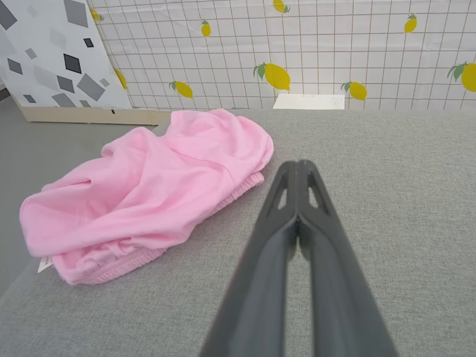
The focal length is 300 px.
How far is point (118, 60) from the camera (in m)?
0.99
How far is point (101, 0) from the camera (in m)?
0.88
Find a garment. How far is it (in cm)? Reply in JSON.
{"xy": [121, 209], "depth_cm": 24.5}
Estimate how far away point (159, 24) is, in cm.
89.8
